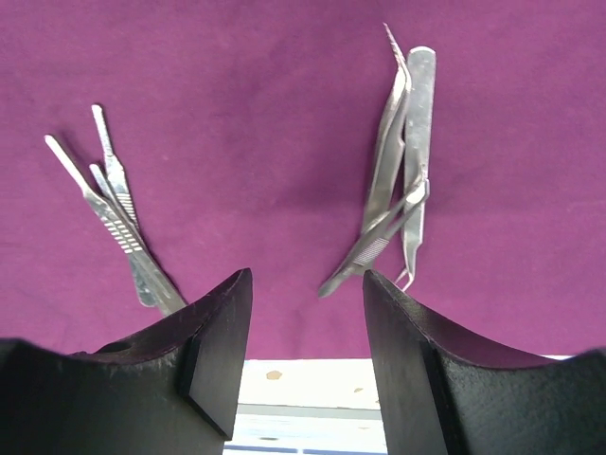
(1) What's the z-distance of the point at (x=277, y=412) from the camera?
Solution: Roughly 31 cm from the viewpoint.
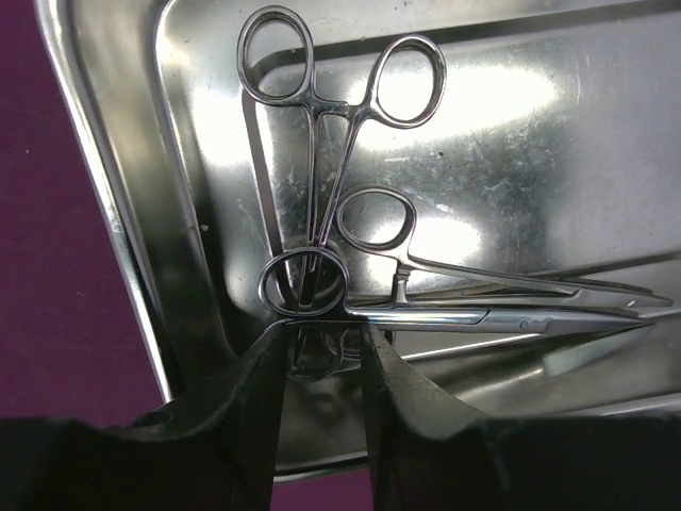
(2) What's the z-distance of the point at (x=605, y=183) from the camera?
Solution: Roughly 15 cm from the viewpoint.
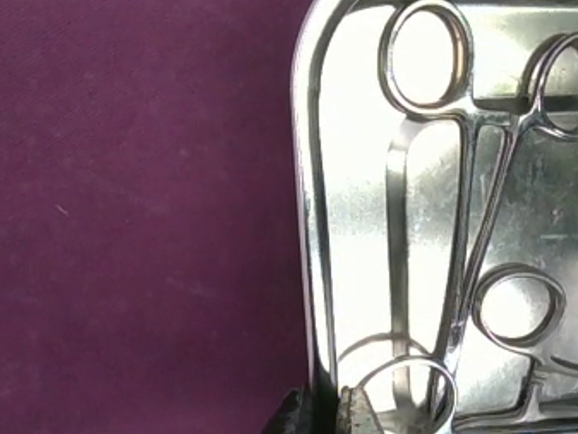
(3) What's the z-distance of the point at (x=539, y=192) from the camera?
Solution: Roughly 18 cm from the viewpoint.
